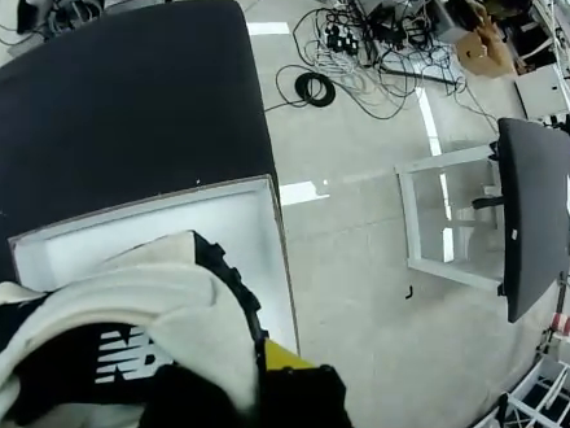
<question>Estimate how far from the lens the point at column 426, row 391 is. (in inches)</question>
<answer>Roughly 61.5 in.</answer>
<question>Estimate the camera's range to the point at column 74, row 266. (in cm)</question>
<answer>Roughly 34.0 cm.</answer>
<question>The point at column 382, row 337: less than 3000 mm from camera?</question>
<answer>Yes.</answer>
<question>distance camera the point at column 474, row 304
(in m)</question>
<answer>Roughly 1.672 m.</answer>
